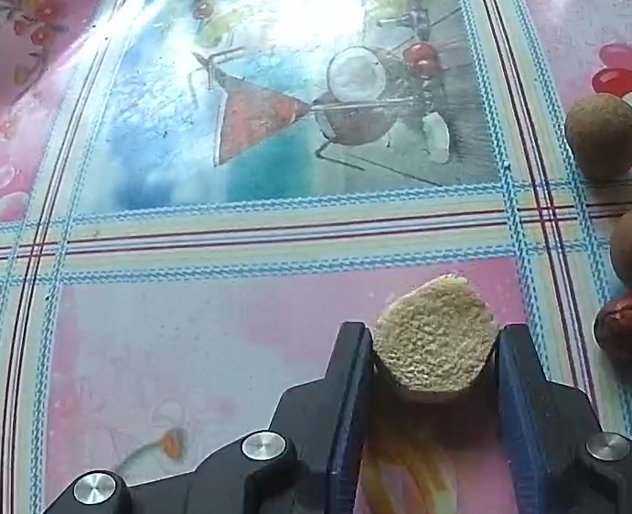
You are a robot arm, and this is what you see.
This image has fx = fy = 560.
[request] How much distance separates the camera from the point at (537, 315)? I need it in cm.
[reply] About 13.0 centimetres from the camera.
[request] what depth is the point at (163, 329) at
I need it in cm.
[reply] I'd estimate 14.3 centimetres.
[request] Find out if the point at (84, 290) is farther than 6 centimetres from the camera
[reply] Yes
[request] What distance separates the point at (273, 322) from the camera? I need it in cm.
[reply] That's 13.9 centimetres.
